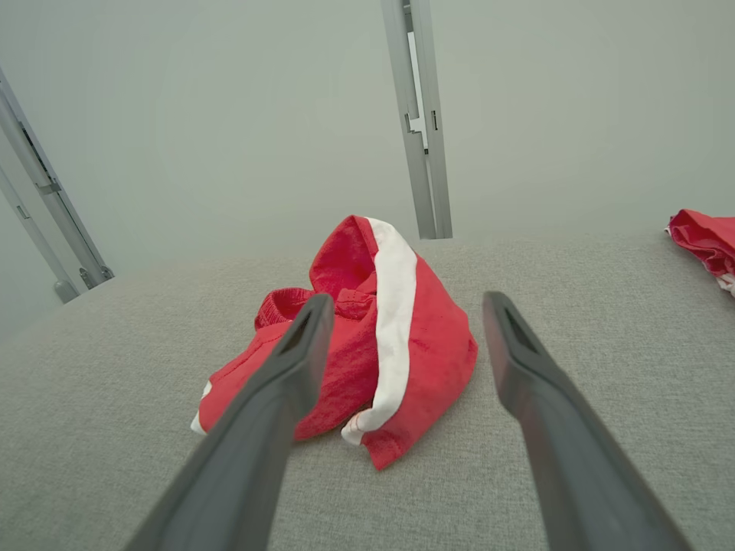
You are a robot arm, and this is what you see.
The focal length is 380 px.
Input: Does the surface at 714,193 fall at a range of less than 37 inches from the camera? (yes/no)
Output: Yes.
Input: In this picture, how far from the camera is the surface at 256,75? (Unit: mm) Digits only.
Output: 786
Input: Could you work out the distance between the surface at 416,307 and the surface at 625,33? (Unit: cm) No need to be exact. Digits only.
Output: 63
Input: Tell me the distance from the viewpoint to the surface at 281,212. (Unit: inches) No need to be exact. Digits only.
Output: 37
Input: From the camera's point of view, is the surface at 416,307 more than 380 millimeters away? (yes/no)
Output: No.
